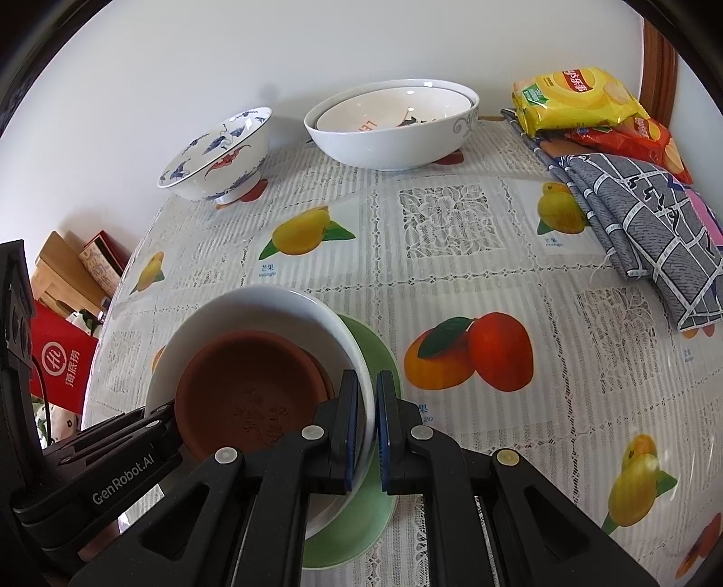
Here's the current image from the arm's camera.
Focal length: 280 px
Is the spot at (521,411) or the spot at (210,436) the nearer one?
spot at (210,436)
Is the spot at (246,417) or the spot at (209,180) the nearer one?
spot at (246,417)
Is the spot at (418,331) or the spot at (240,260) the nearer one?
spot at (418,331)
Estimate how far from the lens the spot at (335,425) is. I need it in inches. Number only.
3.3
